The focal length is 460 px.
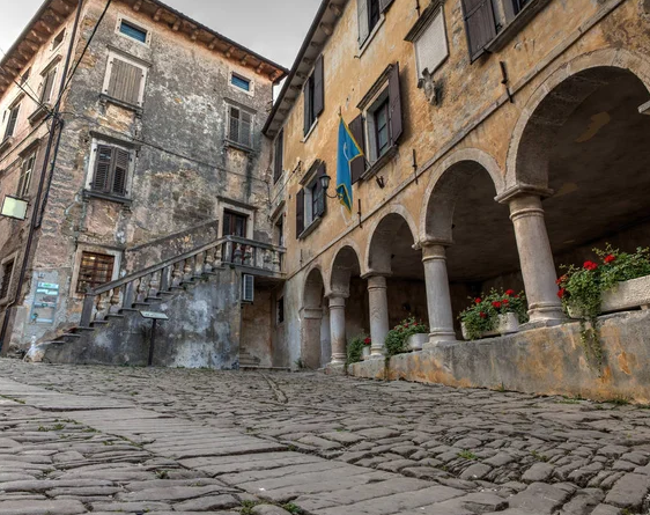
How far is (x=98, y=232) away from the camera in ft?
45.2

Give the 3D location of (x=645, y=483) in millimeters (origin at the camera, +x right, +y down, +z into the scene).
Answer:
(1572, 1106, 2251)

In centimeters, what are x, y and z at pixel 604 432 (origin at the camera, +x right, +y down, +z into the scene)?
(209, 131, 344)

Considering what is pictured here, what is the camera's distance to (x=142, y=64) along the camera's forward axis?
16.4 m

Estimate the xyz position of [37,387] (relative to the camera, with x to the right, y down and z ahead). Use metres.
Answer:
(-3.59, 1.62, 5.63)

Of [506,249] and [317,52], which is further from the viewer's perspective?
[317,52]

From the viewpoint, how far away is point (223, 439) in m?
2.90

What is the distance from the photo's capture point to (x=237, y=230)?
17627mm

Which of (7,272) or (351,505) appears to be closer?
(351,505)

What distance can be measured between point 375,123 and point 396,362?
5674 millimetres

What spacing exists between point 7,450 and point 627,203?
10.5m

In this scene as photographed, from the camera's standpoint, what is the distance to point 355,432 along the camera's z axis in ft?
11.0

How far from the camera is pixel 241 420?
380 centimetres

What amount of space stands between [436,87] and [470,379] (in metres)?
5.14

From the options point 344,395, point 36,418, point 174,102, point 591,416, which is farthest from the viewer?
point 174,102

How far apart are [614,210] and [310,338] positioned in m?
8.07

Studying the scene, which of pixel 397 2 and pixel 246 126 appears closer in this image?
pixel 397 2

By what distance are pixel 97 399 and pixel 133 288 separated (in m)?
8.66

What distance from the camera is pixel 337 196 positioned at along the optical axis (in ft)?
38.6

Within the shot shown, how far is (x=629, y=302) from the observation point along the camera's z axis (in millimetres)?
4600

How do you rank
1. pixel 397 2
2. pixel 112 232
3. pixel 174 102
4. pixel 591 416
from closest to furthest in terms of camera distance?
pixel 591 416 < pixel 397 2 < pixel 112 232 < pixel 174 102

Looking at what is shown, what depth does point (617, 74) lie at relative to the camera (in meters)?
5.53

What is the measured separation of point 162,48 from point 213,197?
608 centimetres
